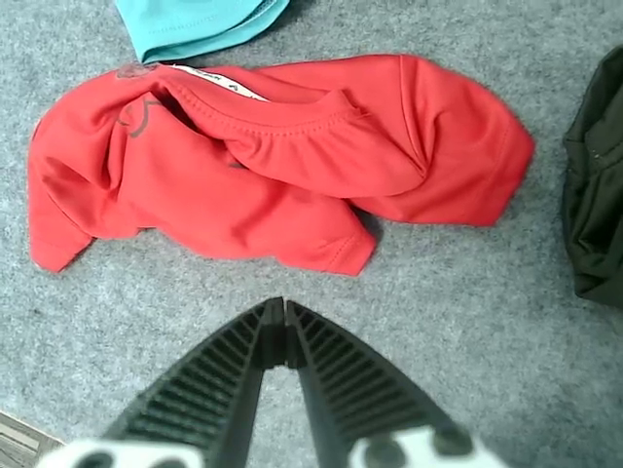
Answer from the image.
Q1. I'd like the distance from the camera to the red shirt near (244, 166). Tell me briefly.
A1. Close to 22.9 centimetres.

Q2. What's the camera depth reading for the surface at (394, 179)? Tell me briefly.
A2. Roughly 23.0 centimetres from the viewpoint.

Q3. How much extra depth does the surface at (46, 358) have over the surface at (357, 58)? Tell me briefly.
A3. 6.2 centimetres farther.

Q4. Roughly how far is the red shirt near (244, 166) from the surface at (373, 41) in the actual scene? Tell me briefly.
A4. Around 10.5 centimetres, point to point.

